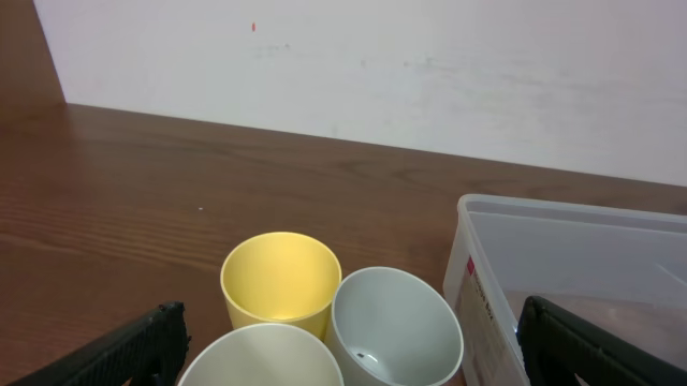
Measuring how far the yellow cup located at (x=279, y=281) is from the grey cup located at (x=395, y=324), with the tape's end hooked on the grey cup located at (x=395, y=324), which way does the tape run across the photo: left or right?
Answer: left
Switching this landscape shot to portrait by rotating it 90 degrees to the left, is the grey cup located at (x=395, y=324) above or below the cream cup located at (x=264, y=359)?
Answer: above
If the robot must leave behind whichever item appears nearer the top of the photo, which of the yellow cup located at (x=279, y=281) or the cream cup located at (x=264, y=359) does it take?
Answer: the cream cup
